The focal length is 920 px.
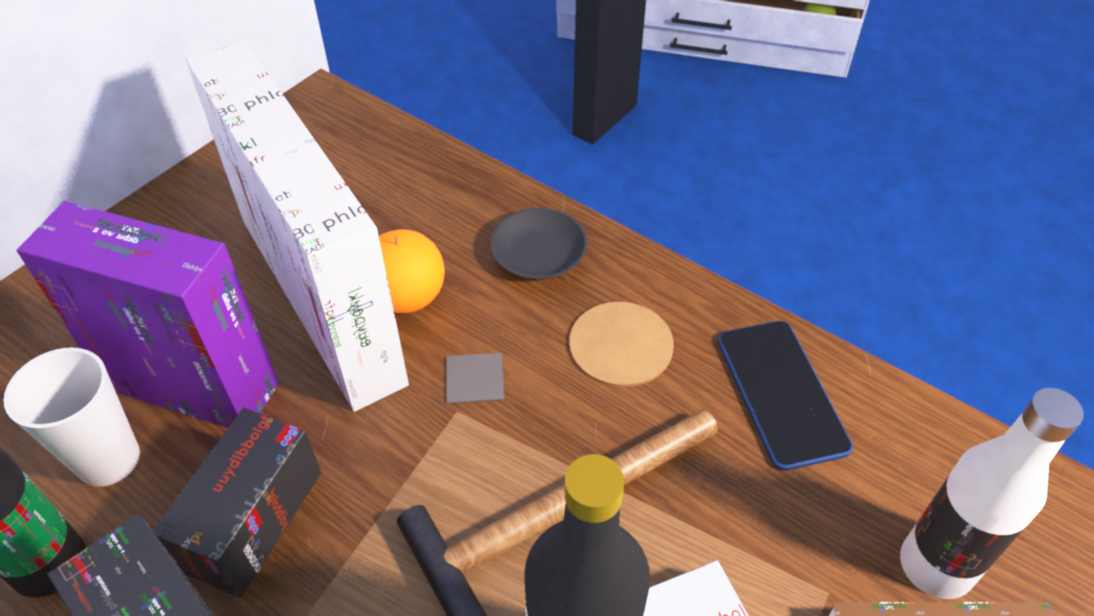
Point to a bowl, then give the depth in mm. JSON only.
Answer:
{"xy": [538, 243], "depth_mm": 980}

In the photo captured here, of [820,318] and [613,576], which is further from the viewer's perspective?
[820,318]

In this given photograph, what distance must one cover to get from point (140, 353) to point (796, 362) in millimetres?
590

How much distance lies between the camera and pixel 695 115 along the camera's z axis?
7.351ft

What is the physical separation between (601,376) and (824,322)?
1.08 meters

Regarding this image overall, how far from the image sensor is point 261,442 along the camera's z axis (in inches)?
29.39

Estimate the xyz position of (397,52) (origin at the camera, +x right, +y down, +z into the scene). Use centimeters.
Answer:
(-39.3, -66.8, 240.7)

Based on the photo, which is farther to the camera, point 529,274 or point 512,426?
point 529,274

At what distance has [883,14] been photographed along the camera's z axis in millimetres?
2515

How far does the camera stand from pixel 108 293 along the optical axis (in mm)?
719

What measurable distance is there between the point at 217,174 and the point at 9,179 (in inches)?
8.39

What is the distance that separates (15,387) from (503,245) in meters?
0.47

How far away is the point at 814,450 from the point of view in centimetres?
81.3

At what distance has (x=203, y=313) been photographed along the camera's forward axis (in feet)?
2.36

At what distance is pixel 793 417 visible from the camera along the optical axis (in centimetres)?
83.5

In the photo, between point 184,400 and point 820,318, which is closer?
point 184,400

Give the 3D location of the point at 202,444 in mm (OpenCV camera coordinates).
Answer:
(-310, 123, 827)

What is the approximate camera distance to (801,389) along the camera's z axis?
85.5 centimetres
